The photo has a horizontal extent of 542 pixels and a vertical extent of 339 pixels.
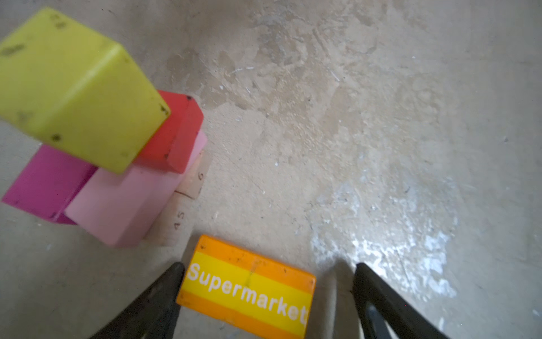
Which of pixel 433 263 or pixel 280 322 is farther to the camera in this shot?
pixel 433 263

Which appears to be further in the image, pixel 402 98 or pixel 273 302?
pixel 402 98

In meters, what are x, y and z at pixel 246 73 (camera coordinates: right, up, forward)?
(-0.018, 0.064, 0.140)

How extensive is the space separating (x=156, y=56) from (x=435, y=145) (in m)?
0.205

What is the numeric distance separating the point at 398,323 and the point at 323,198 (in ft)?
0.193

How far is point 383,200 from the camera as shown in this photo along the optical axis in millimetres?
111

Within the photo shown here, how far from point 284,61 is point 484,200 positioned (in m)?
0.151

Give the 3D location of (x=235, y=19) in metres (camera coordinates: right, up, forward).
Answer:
(-0.029, 0.114, 0.157)

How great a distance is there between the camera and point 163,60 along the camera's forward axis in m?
0.144

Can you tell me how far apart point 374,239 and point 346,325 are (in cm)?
4.2

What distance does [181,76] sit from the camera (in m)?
0.139

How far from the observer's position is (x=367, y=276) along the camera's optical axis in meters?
0.084

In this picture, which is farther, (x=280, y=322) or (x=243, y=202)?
(x=243, y=202)

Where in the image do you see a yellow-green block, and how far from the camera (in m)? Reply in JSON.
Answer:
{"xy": [73, 87], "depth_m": 0.046}

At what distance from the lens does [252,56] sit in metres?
0.145

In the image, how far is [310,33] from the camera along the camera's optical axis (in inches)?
6.00

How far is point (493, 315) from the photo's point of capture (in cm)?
9.4

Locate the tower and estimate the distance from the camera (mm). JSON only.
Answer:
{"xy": [117, 164], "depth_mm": 65}

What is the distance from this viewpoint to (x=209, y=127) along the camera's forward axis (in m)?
0.126
